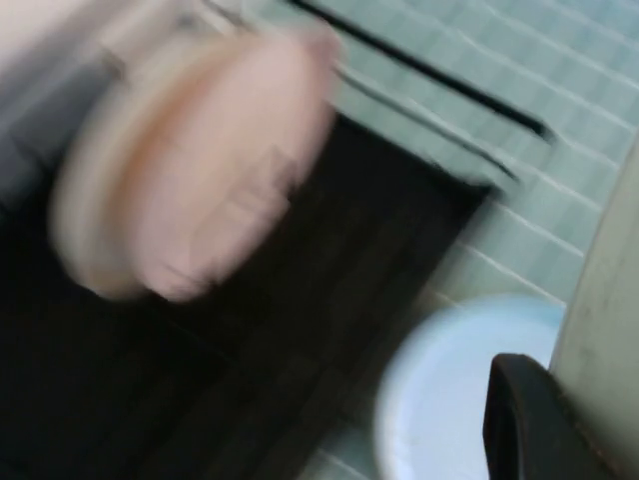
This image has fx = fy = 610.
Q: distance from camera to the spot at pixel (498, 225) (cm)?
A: 50.8 cm.
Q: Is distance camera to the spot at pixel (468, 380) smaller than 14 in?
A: No.
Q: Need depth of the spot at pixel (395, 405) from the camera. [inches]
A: 16.5 in.
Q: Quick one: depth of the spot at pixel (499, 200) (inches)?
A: 20.5 in.
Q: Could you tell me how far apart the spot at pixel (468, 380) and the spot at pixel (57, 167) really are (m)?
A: 0.366 m.
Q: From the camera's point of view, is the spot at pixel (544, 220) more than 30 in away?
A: No.
